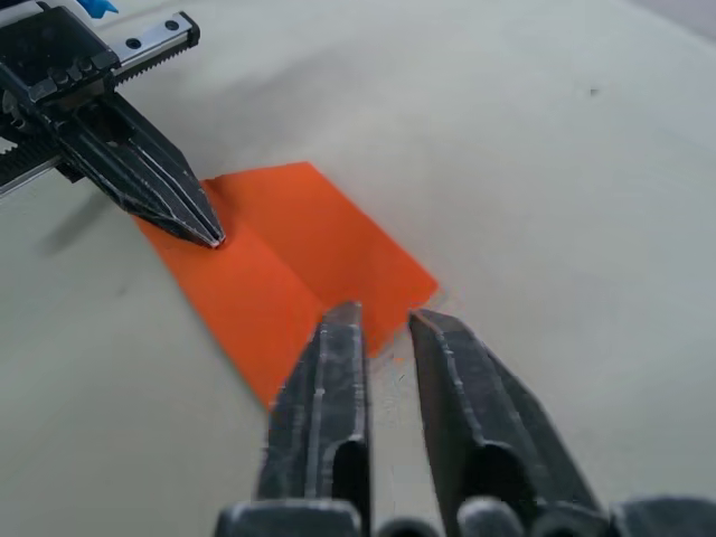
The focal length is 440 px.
**Question:** Depth order question: does the spot at (220, 342) come after the spot at (440, 364) going away from the camera? Write 1 for yes and 0 for no.
**Answer:** 1

**Question:** What's the depth of the spot at (149, 302) in this frame? Reply in plain English.
**Answer:** The spot at (149, 302) is at a depth of 0.171 m.

**Question:** How far is the spot at (119, 168) from where the picture was taken? Reply in plain English.
**Answer:** In this image, the depth of the spot at (119, 168) is roughly 0.161 m.

**Question:** How far away from the viewer does the spot at (236, 394) sit? Reply in plain English.
**Answer:** The camera sees the spot at (236, 394) at a depth of 0.150 m.

**Question:** How far does the camera sit from the spot at (547, 119)? Reply in plain English.
**Answer:** Relative to the camera, the spot at (547, 119) sits at a depth of 0.195 m.

**Question:** How far from the spot at (119, 168) is the spot at (340, 94)? Reply in plain English.
**Answer:** As the crow flies, the spot at (340, 94) to the spot at (119, 168) is 0.107 m.

**Question:** What's the camera depth reading for the spot at (340, 94)? Reply in plain English.
**Answer:** Measured from the camera, the spot at (340, 94) is 0.214 m away.

